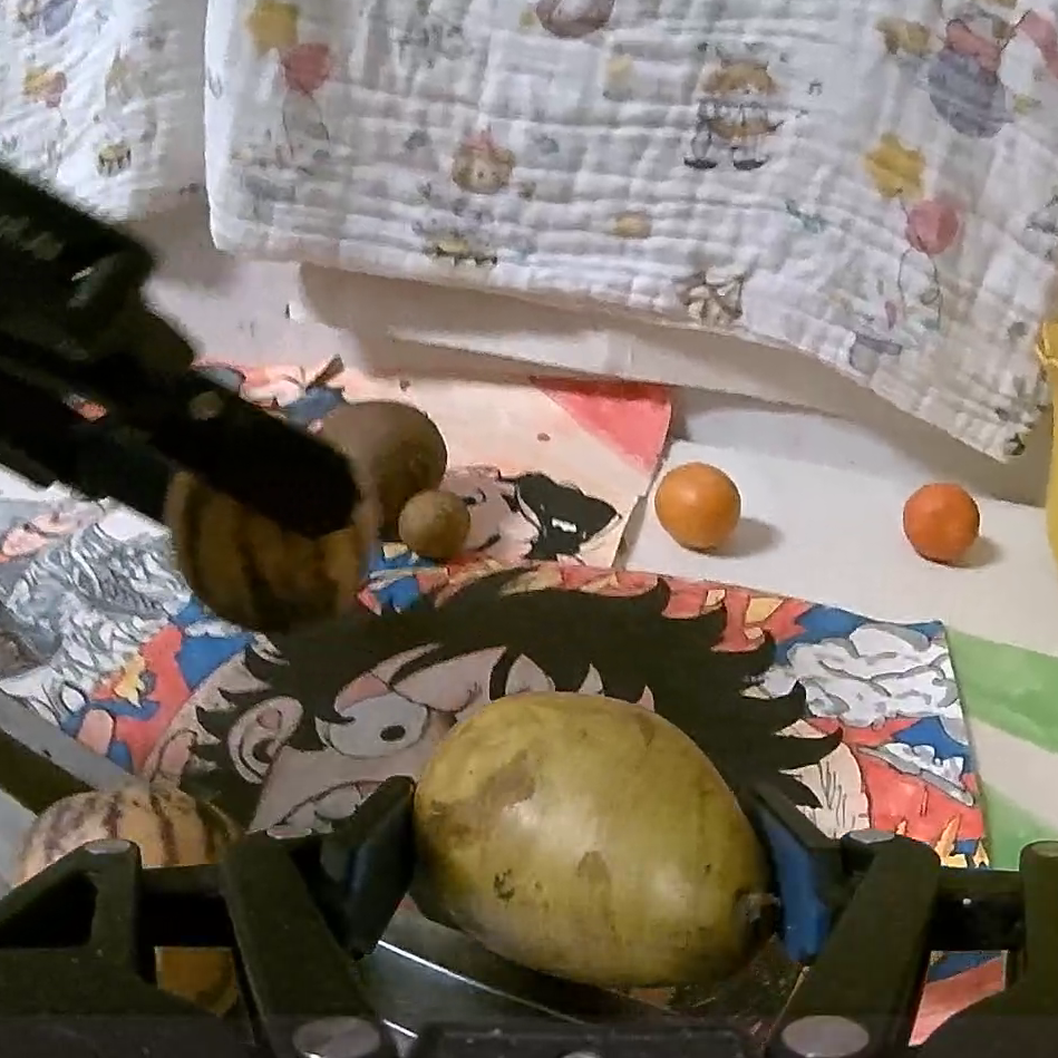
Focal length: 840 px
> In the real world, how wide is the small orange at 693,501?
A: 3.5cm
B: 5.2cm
A
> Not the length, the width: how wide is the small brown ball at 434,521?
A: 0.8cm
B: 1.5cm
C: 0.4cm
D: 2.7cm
D
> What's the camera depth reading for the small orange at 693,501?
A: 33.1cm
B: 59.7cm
A
